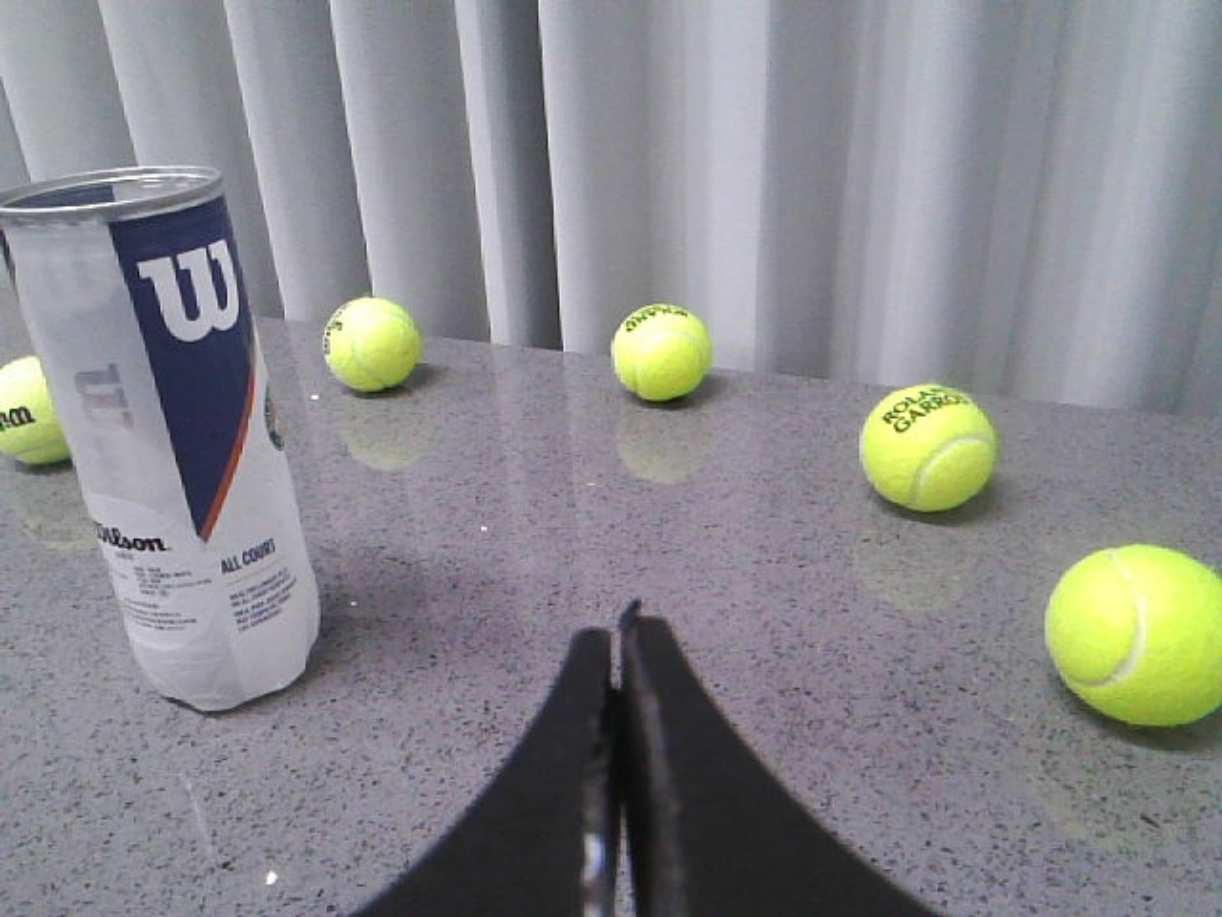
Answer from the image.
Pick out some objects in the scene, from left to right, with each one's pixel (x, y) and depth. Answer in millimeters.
tennis ball can: [134, 302]; 302 mm
yellow tennis ball: [369, 344]; 650 mm
yellow tennis ball: [661, 352]; 615 mm
yellow tennis ball: [928, 447]; 473 mm
yellow tennis ball: [1135, 631]; 335 mm

